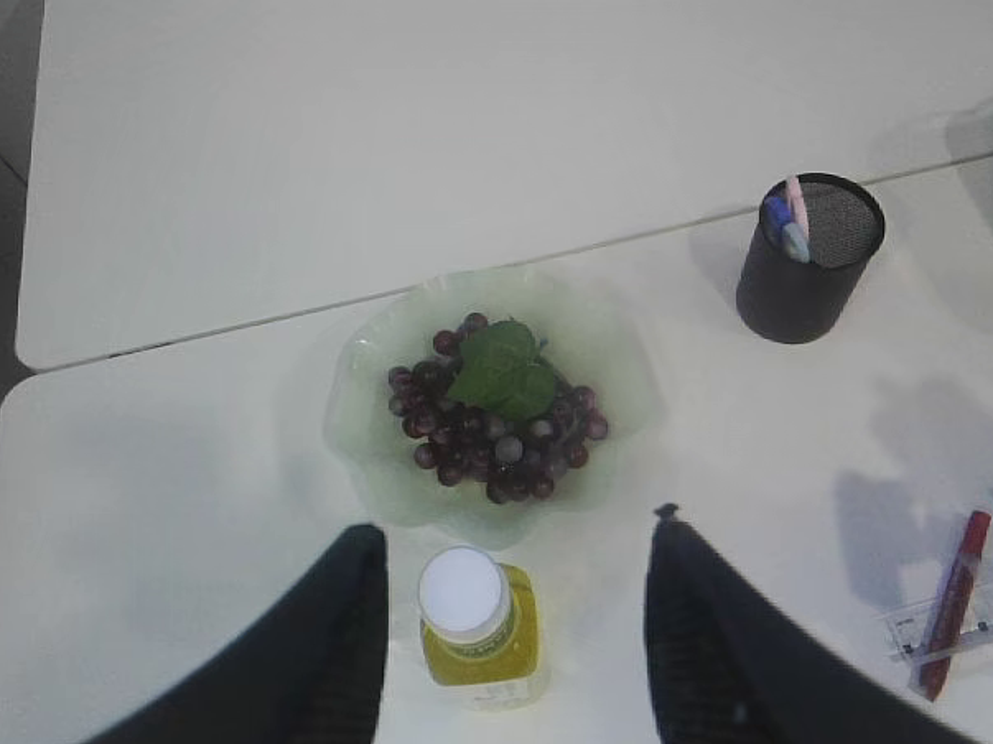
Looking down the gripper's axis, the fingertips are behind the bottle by 19 centimetres.
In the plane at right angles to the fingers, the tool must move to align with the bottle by 1 centimetre left and 16 centimetres down.
